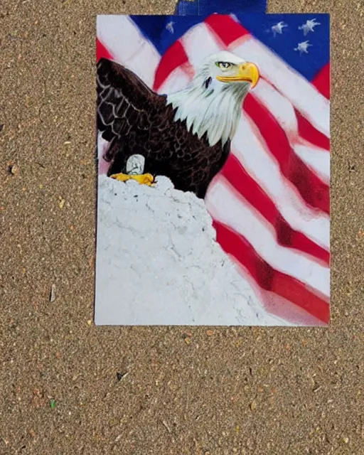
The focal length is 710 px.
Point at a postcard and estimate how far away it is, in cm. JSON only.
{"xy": [214, 170], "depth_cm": 36.7}
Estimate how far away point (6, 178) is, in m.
0.37
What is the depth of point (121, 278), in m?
0.36
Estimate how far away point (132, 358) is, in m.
0.36
